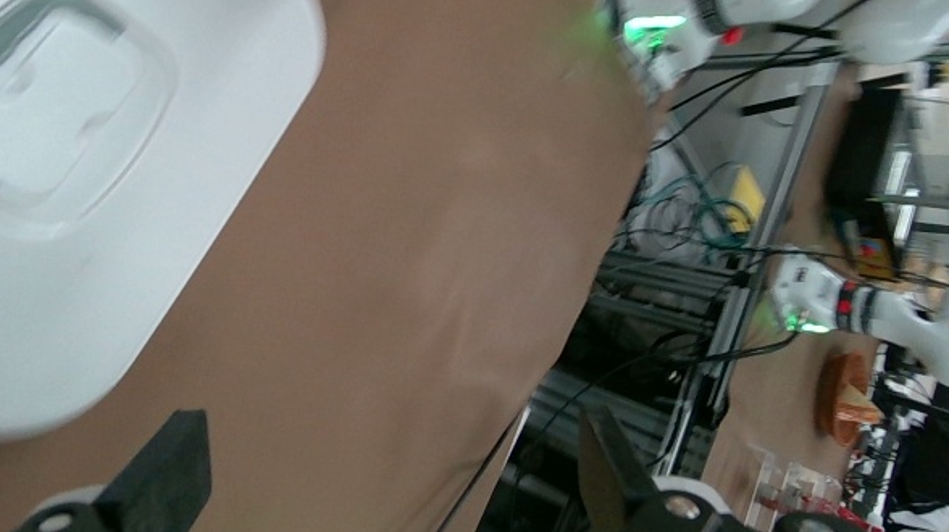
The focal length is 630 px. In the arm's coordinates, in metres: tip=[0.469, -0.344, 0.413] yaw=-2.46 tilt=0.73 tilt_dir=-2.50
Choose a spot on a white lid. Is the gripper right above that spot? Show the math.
White lid: at (70, 102)
Going straight down, the gripper lands at: (112, 252)
Gap right in the image ≈ -0.013 m
Gap up in the image ≈ 0.088 m
Image right, in the arm's axes = (cos(yaw), sin(yaw)) = (cos(-2.46), sin(-2.46)) = (-0.777, -0.630)
Image up, in the arm's axes = (-sin(yaw), cos(yaw)) = (0.630, -0.777)
Move = gap right · image right + gap up · image up = -0.013 · (-0.777, -0.630) + 0.088 · (0.630, -0.777) = (0.066, -0.060) m
Goal = tip + move = (0.469, -0.344) + (0.066, -0.060) = (0.535, -0.404) m
Length of the move = √(0.066² + (-0.060)²) = 0.089 m
Lined up (within 0.02 m)? 0.089 ≥ 0.02, so no
